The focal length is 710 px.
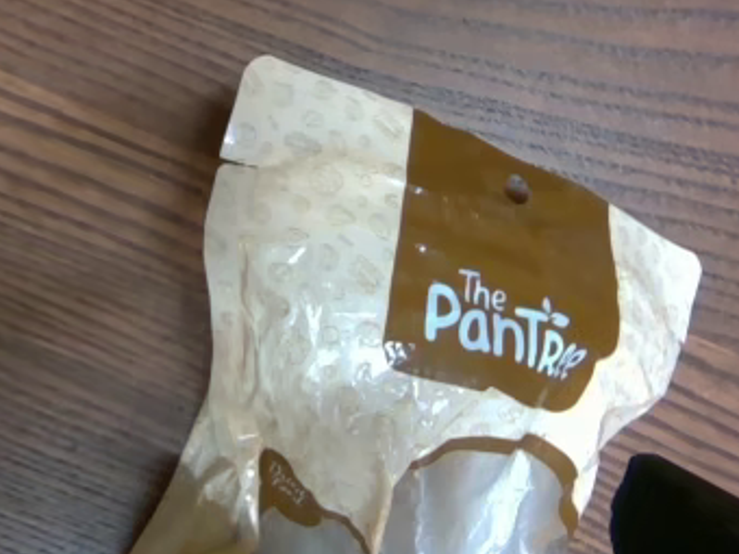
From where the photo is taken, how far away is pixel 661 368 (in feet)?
0.707

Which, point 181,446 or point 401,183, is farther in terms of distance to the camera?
point 181,446

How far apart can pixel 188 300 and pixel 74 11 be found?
0.302 ft

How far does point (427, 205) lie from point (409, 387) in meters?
0.042

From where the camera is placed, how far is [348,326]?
15.5 cm

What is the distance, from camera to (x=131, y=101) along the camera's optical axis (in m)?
0.199

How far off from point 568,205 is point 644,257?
34 mm

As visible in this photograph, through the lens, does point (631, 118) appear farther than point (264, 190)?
Yes

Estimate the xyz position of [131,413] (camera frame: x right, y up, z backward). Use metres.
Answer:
(-0.070, -0.040, -0.203)

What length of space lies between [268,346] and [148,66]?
0.098 metres

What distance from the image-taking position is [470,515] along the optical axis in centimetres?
18.3

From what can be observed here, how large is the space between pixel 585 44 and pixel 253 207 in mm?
126

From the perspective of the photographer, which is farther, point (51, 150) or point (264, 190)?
point (51, 150)

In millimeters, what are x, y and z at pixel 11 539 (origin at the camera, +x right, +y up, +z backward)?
(-105, -78, -199)

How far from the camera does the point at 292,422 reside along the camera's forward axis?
0.163 m

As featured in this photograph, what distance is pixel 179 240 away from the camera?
0.667 feet

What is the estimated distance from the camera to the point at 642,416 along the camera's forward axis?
230 mm

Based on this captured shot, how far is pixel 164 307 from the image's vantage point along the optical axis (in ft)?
0.667

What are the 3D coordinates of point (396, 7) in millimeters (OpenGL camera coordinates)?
(8, 81, -211)

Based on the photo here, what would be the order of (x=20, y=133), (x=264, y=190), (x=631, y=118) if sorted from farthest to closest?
(x=631, y=118) > (x=20, y=133) > (x=264, y=190)

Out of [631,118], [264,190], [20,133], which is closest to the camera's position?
[264,190]

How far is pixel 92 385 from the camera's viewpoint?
201 millimetres

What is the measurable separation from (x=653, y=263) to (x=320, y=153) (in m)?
0.111
